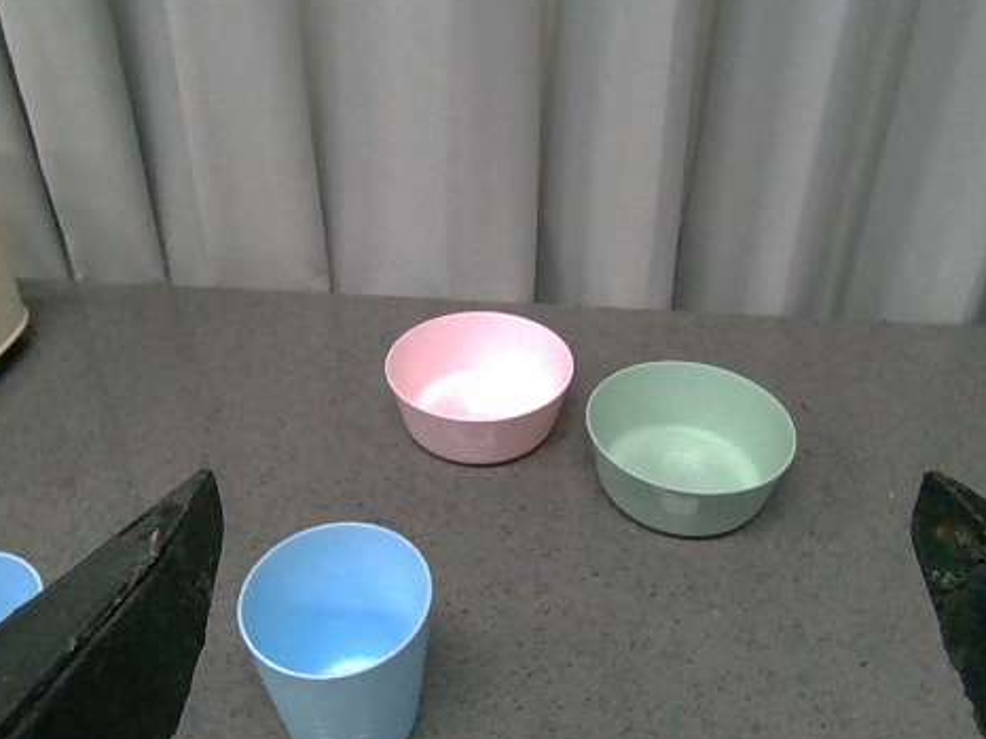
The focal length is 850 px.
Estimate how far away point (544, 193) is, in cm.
67.2
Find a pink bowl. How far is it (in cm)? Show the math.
Pixel: (477, 380)
Edge pixels: (392, 387), (565, 387)
Span in pixels = 565 - 392 = 173 px
Physical span ≈ 11.2 cm
Distance = focal length × physical span / span in pixels = 850 × 11.2 / 173 = 55.0 cm
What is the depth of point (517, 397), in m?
0.572
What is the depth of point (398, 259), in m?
0.690
